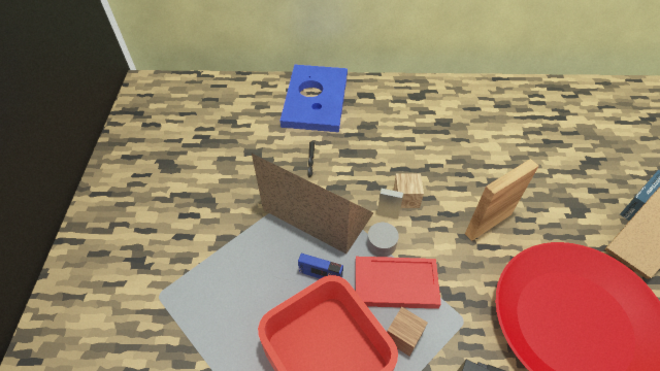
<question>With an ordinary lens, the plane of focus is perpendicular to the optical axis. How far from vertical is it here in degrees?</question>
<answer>53°</answer>
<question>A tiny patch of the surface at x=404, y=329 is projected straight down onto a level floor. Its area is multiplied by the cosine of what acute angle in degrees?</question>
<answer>0°</answer>
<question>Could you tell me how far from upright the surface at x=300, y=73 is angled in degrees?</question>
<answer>90°</answer>
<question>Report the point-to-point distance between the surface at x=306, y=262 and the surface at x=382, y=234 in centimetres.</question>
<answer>11.9 cm</answer>
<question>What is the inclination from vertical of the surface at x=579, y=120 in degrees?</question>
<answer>90°</answer>
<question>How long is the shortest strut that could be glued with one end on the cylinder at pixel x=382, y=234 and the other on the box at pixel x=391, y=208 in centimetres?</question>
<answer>2.8 cm</answer>
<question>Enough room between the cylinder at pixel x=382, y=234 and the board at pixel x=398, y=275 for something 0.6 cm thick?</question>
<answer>yes</answer>
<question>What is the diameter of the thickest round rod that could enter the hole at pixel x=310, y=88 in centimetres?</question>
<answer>4.7 cm</answer>
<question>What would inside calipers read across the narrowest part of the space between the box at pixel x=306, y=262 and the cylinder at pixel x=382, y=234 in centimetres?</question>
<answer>5.8 cm</answer>
